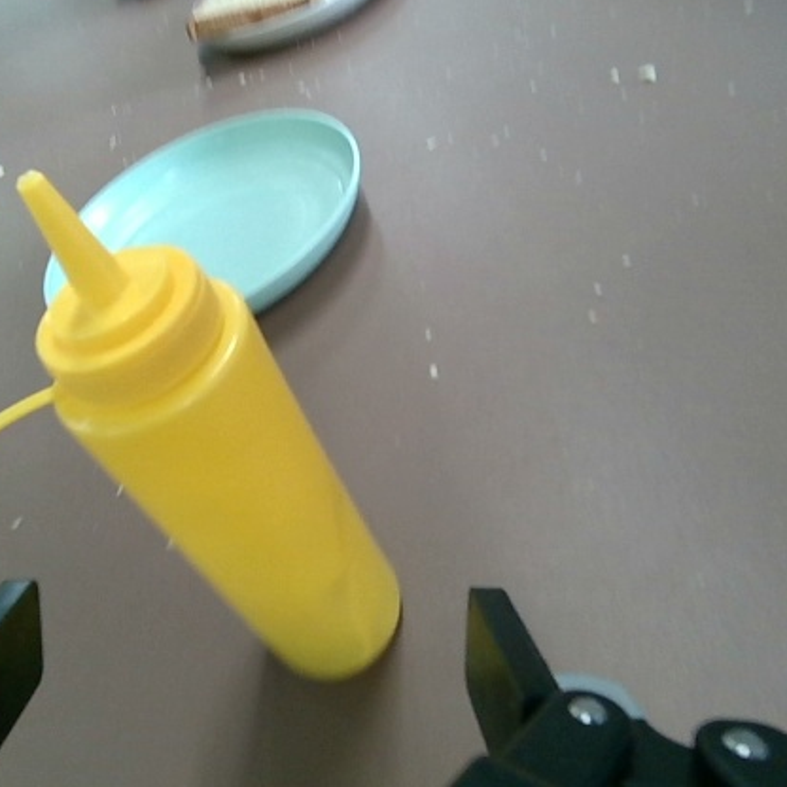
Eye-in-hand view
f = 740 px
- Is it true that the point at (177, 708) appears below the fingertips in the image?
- yep
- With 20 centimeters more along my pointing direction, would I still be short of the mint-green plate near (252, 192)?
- yep
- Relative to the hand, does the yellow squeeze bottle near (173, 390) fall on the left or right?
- left
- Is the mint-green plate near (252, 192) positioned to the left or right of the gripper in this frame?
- left
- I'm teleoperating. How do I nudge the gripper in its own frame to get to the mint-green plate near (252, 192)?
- 2.2 centimeters to the left, 11.5 centimeters up, 30.9 centimeters forward
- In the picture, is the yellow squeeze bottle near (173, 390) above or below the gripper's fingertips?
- above
